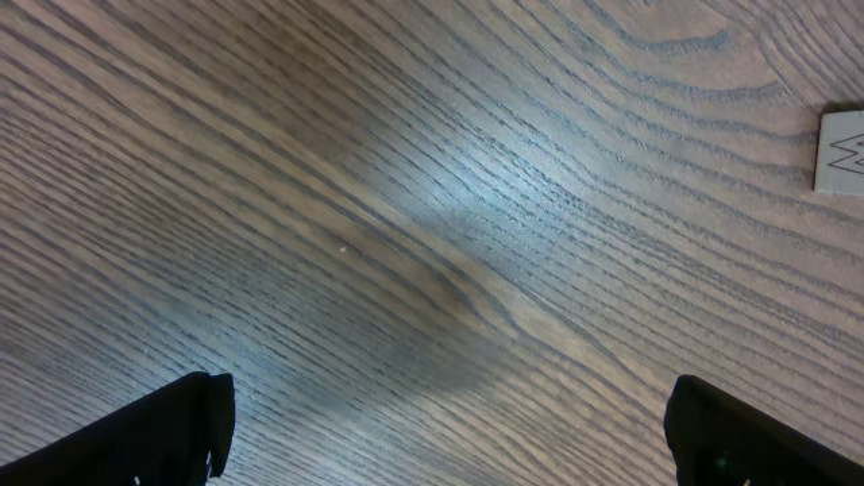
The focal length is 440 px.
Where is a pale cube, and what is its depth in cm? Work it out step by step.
Pixel: (840, 151)
Opposite edges: (838, 112), (838, 193)
Size in pixels = 193 - 112 = 81 px
True size ~ 3.1 cm
Depth = focal length * true size / size in pixels = 440 * 3.1 / 81 = 16.8 cm
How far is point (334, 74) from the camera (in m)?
0.14
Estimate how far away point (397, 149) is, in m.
0.15
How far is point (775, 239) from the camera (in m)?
0.18
